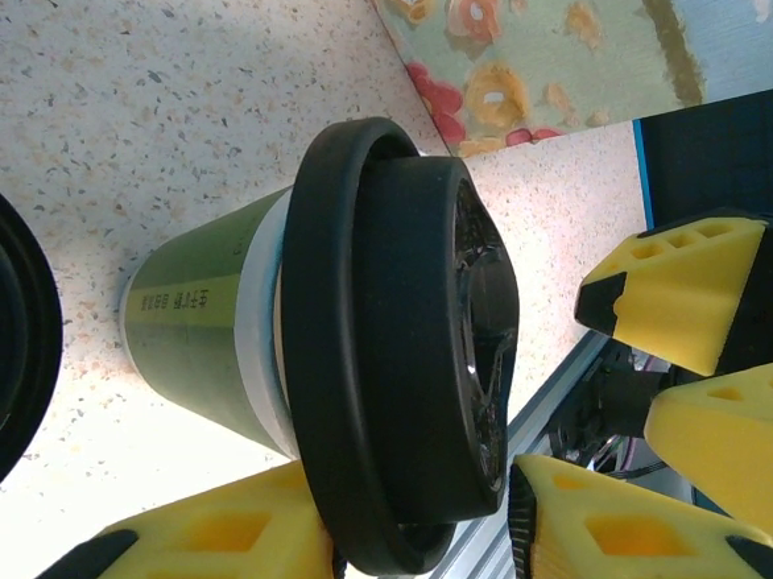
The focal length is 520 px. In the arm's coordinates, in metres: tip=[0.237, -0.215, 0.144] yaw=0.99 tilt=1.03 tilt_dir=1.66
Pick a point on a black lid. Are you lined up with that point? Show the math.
Black lid: pixel (30, 311)
Where the gripper would land, going straight down: (124, 410)
Error right in the image ~ -0.044 m
Error up in the image ~ 0.030 m
Image right, in the arm's axes = (cos(yaw), sin(yaw)) = (cos(0.99), sin(0.99)) = (0.549, 0.836)
Image up, in the arm's axes = (-sin(yaw), cos(yaw)) = (-0.836, 0.549)
Move = error right * image right + error up * image up = -0.044 * (0.549, 0.836) + 0.030 * (-0.836, 0.549) = (-0.049, -0.020) m
Goal = tip + move = (0.237, -0.215) + (-0.049, -0.020) = (0.188, -0.235) m
Distance to move = sqrt((-0.049)**2 + (-0.020)**2) = 0.053 m
Lined up (within 0.02 m)? 0.053 >= 0.02, so no
